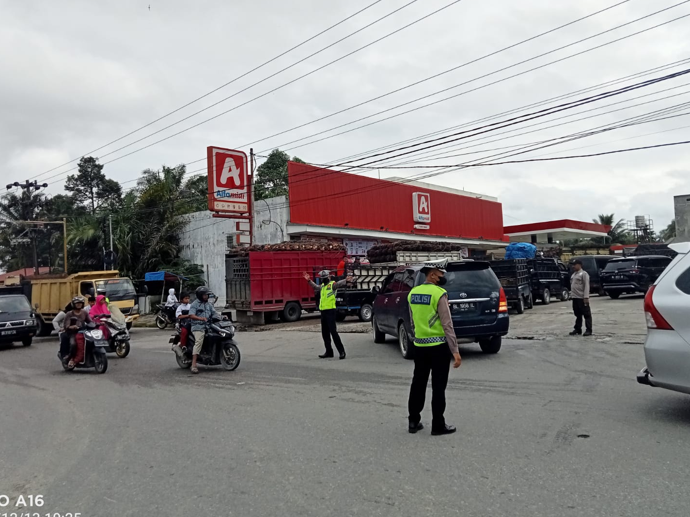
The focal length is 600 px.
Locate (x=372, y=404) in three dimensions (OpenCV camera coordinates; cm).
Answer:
(35, 182, 757)

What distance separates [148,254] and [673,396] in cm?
3148

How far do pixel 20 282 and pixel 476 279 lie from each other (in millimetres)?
23302

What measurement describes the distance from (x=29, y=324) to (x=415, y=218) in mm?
25573

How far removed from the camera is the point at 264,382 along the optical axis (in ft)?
31.7

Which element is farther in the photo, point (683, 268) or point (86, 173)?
point (86, 173)

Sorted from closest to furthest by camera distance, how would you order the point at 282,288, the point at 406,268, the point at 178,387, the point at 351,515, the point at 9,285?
the point at 351,515 < the point at 178,387 < the point at 406,268 < the point at 282,288 < the point at 9,285

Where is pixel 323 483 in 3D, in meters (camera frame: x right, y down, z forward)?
(-0.17, 1.76, 4.73)

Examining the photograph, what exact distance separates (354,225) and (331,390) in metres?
25.6

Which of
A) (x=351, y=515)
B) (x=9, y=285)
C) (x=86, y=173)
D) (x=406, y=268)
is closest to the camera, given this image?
(x=351, y=515)

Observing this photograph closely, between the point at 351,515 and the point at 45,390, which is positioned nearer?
the point at 351,515

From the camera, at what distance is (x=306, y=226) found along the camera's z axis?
3099cm

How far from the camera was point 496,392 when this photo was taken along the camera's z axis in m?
7.97

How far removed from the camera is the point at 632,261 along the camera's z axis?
77.9 ft

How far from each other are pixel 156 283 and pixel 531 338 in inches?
1011

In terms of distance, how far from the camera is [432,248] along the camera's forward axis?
26782mm

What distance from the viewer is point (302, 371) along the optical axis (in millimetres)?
10718

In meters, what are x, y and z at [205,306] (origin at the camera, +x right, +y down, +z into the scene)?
(-2.56, 0.89, 11.06)

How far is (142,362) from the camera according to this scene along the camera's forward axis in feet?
43.5

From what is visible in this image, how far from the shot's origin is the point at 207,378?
34.2ft

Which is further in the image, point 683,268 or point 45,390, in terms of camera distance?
point 45,390

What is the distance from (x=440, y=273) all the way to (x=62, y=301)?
1963 centimetres

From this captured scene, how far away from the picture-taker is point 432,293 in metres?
6.28
